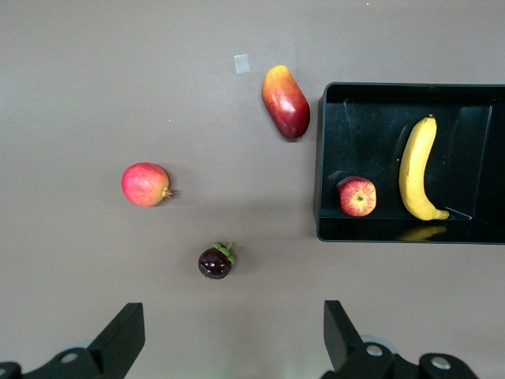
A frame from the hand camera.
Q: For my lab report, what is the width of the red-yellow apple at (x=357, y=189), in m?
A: That'd be about 0.059 m.
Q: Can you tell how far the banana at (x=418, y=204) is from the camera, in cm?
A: I'd estimate 53.7 cm.
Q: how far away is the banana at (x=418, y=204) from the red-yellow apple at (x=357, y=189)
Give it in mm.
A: approx 128 mm
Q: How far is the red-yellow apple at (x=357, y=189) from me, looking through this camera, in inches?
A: 19.9 in or so.
